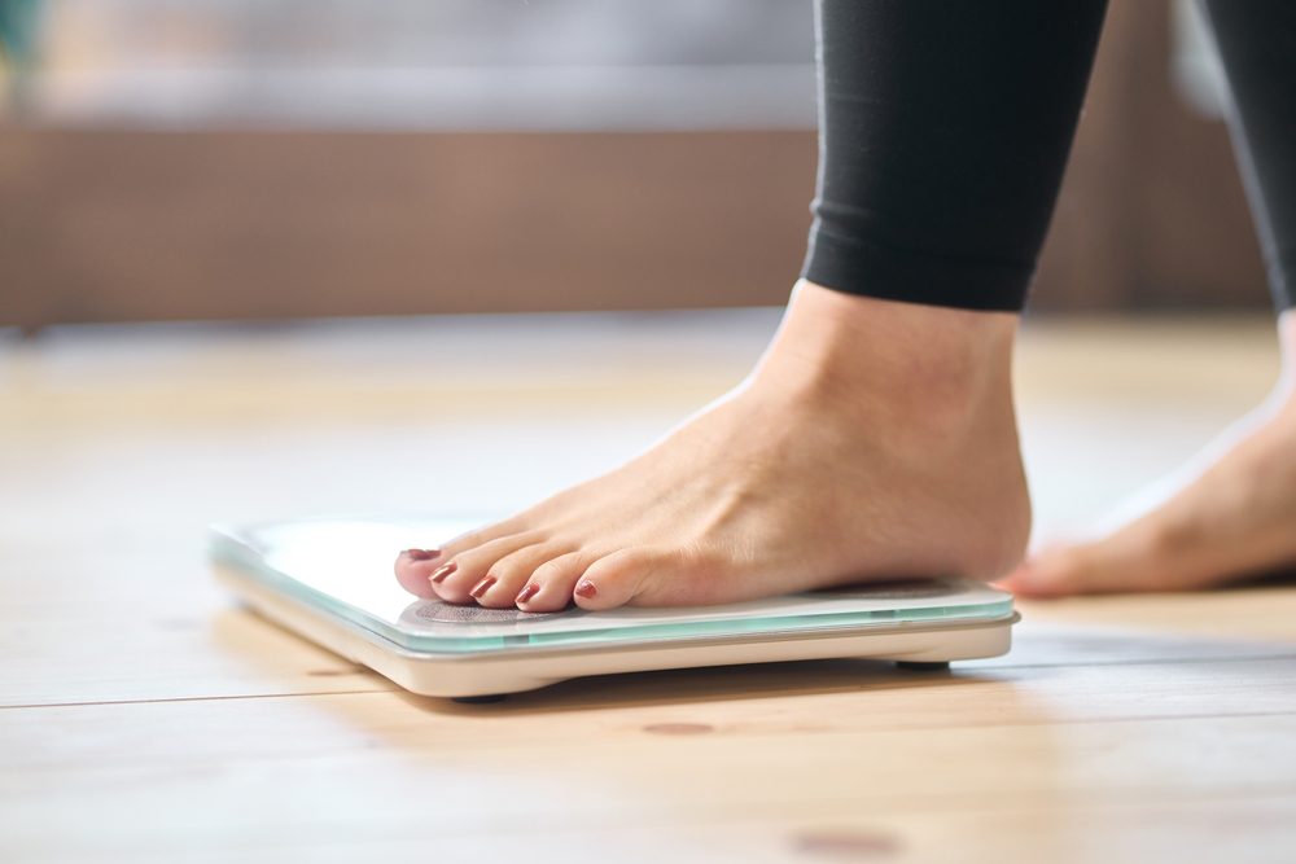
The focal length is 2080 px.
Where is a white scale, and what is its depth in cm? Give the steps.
Location: (574, 641)
Opposite edges: (218, 577), (1008, 641)
Apparent size = √((1008 − 218)² + (641 − 577)²) = 793 px
Real size ≈ 29.0 cm
Depth = focal length × real size / apparent size = 2080 × 29.0 / 793 = 76.1 cm
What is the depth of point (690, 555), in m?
0.766
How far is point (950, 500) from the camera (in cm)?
82.3
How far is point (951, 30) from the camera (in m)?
0.778
